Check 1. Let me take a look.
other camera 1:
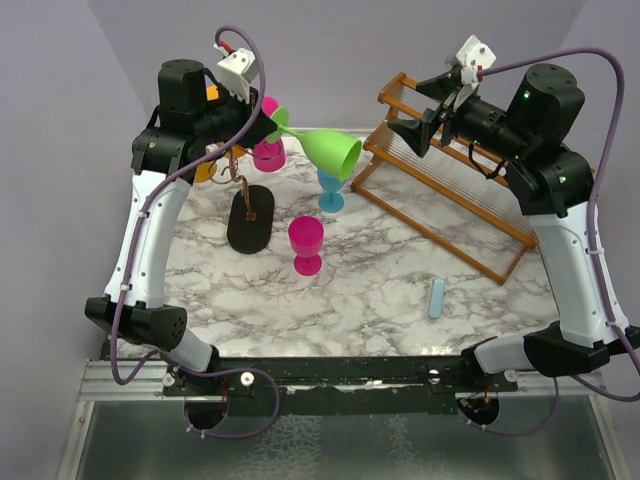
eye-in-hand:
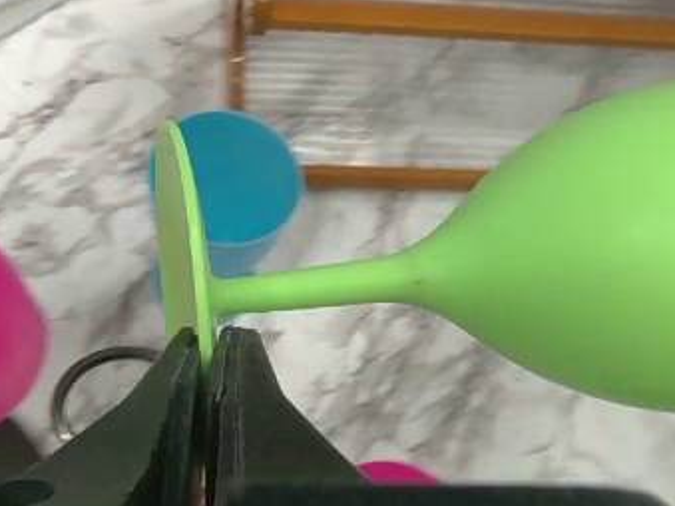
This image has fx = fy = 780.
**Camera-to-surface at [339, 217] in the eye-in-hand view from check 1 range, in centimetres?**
The camera is 61.0 cm from the surface at [339, 217] in the eye-in-hand view from check 1.

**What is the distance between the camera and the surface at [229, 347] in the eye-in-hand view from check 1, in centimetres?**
Roughly 12.8 cm.

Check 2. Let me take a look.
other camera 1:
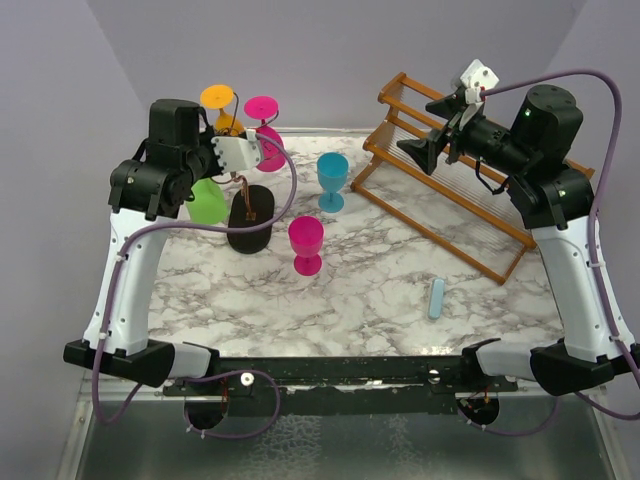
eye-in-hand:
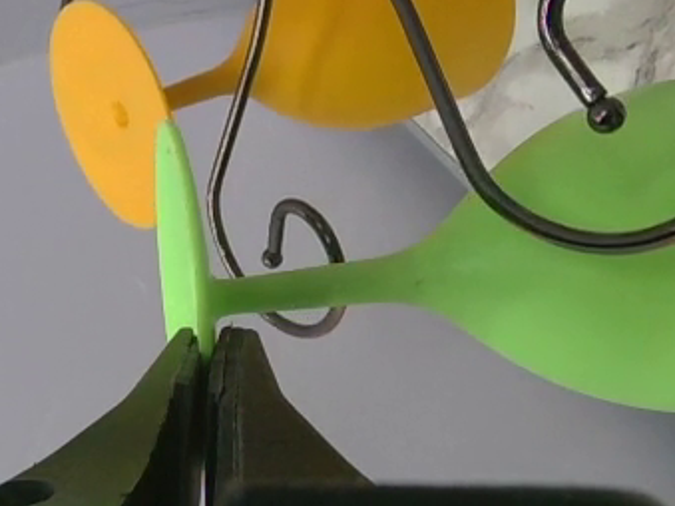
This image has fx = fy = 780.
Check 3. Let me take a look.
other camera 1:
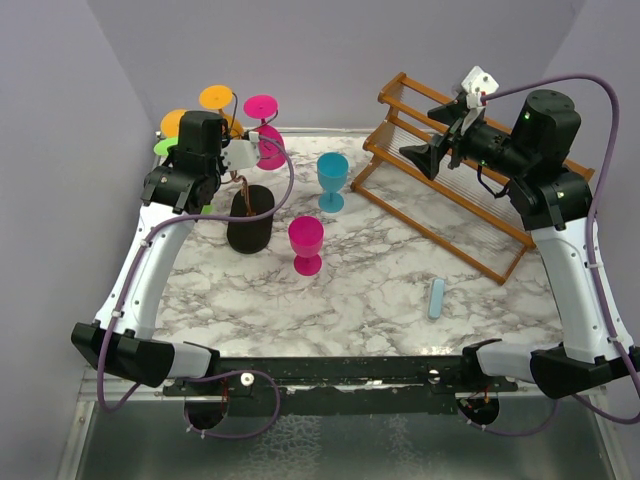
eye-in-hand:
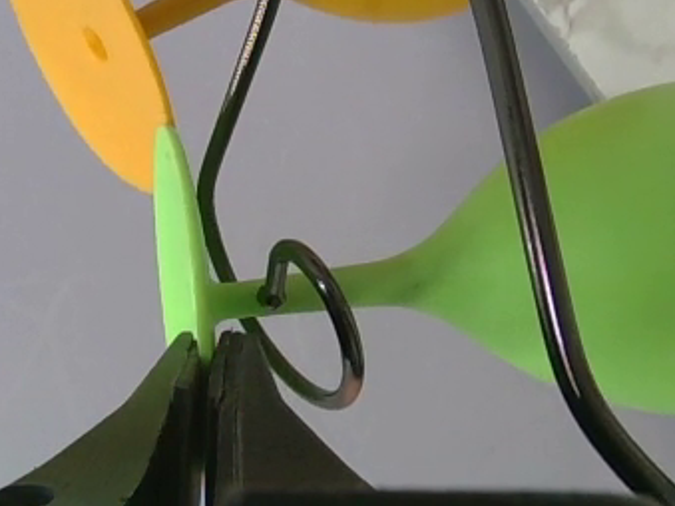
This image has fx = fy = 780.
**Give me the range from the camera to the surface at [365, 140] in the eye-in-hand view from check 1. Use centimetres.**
The depth is 63.9 cm.

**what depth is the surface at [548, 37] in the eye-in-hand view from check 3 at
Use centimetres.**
Roughly 53.3 cm.

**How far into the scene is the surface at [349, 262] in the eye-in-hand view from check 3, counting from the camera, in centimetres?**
It's roughly 46.2 cm from the lens.

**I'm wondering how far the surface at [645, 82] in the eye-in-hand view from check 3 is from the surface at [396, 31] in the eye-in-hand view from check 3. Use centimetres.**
About 16.3 cm.

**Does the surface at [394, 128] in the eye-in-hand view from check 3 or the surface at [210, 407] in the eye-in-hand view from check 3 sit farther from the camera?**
The surface at [394, 128] in the eye-in-hand view from check 3 is the more distant one.

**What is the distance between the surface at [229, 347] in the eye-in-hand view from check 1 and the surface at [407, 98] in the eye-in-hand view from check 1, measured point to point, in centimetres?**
Somewhere around 55.9 cm.

